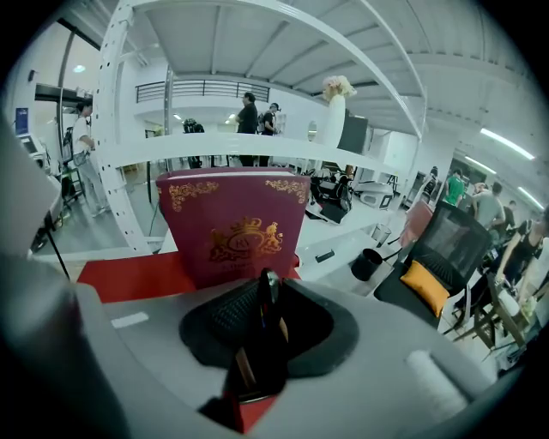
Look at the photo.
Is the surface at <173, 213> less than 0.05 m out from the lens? no
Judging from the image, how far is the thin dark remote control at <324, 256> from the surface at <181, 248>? 0.840 m
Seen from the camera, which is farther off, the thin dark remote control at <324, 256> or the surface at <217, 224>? the thin dark remote control at <324, 256>
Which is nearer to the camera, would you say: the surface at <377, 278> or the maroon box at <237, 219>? the maroon box at <237, 219>
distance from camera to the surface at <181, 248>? 0.128 m
